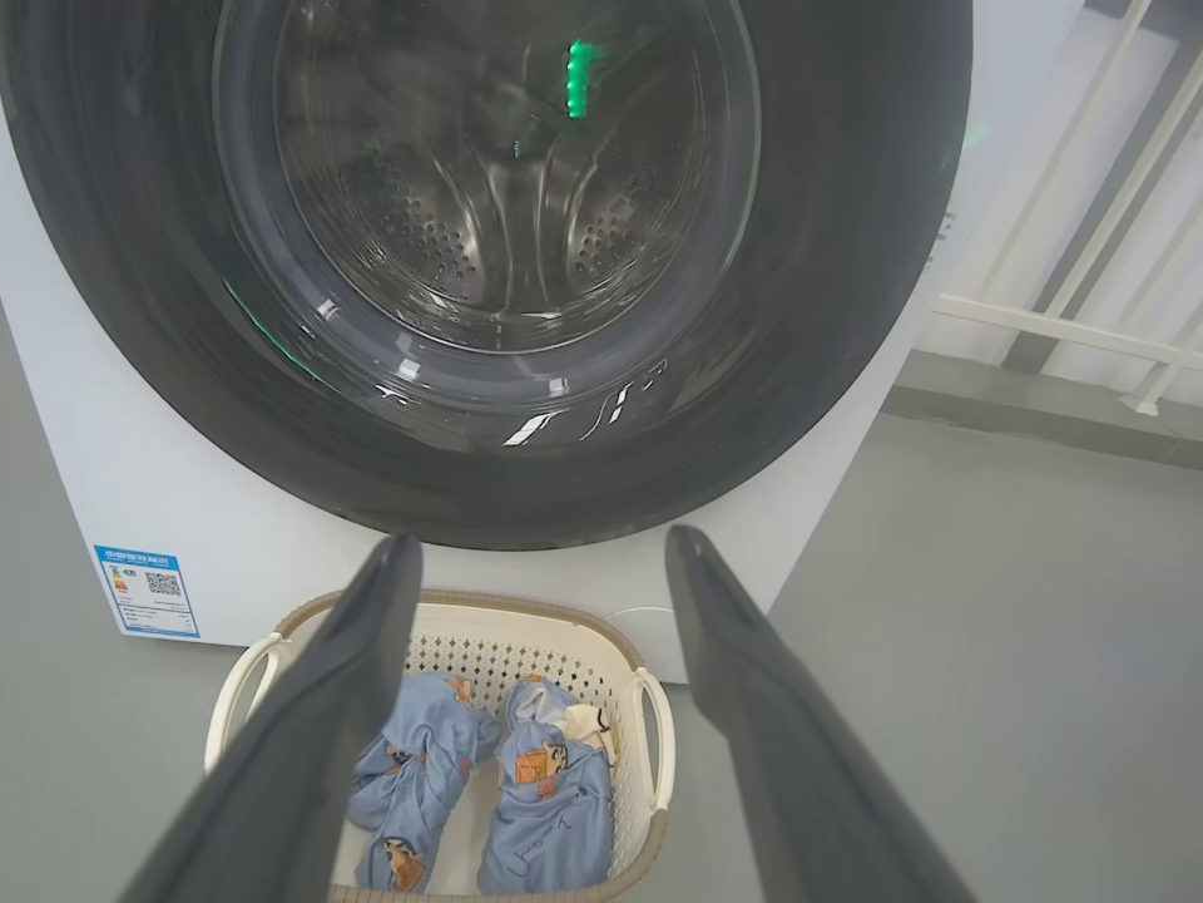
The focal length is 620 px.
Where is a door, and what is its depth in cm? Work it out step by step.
Position in the image: (836, 275)
Edges: (70, 275), (919, 275)
Size in the image = 919 - 70 = 849 px
Real size: about 45.8 cm
Depth = focal length * real size / size in the image = 620 * 45.8 / 849 = 33.4 cm
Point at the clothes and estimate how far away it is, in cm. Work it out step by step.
Position in the image: (536, 804)
Edges: (500, 783), (610, 801)
Size in the image = sqrt((610 - 500)^2 + (801 - 783)^2) = 111 px
Real size: about 8.2 cm
Depth = focal length * real size / size in the image = 620 * 8.2 / 111 = 45.8 cm
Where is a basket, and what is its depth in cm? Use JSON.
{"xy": [637, 679], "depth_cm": 47.0}
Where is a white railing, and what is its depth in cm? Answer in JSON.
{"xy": [1139, 340], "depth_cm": 121.3}
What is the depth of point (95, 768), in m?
0.467
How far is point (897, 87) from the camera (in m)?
0.282
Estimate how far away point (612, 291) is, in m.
0.421
